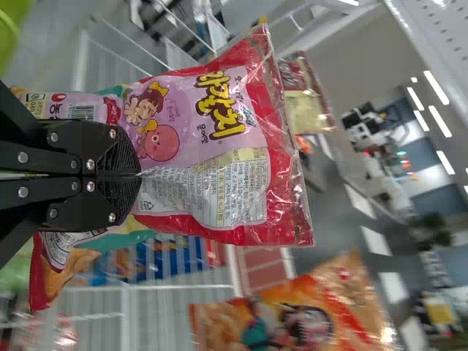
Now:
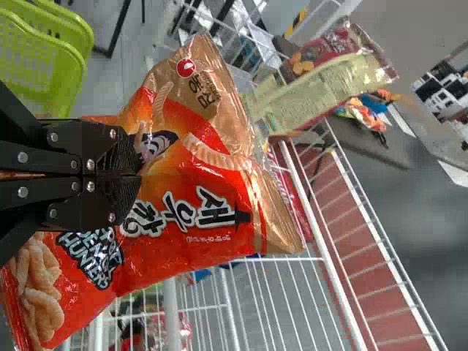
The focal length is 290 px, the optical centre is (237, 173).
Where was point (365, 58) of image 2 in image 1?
[310, 100]
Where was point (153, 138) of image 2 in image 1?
moved
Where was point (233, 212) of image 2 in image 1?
moved
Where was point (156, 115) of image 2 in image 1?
hidden
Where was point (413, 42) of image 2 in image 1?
[349, 79]
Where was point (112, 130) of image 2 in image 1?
on the gripper
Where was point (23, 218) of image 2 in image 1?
on the gripper
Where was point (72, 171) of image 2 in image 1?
on the gripper
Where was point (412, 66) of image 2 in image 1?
[344, 99]
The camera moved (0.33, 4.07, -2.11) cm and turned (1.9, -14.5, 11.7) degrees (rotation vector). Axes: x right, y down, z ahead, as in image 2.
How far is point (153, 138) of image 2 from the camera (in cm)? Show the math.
Same point in image 1: it moved, so can't triangulate
Depth by eye ~ 19.5 cm
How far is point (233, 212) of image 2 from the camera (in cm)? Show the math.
Same point in image 1: it moved, so can't triangulate
Depth by eye ~ 17.3 cm
